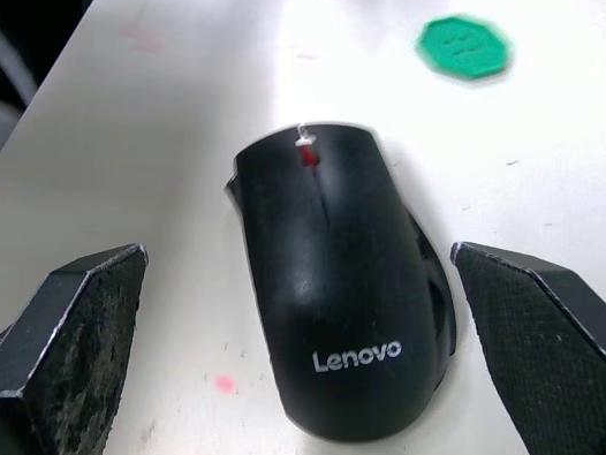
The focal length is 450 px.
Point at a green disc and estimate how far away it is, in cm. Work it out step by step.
Location: (462, 47)
Endpoints: (422, 34), (508, 61)
Apparent span = √((508 - 422)² + (61 - 34)²) = 90 px
True span ≈ 4.9 cm
Depth = focal length × true span / apparent span = 450 × 4.9 / 90 = 24.5 cm
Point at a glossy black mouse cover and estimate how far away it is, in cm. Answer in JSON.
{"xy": [347, 275], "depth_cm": 14.5}
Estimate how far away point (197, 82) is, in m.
0.25
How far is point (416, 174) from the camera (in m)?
0.21
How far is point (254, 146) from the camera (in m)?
0.18
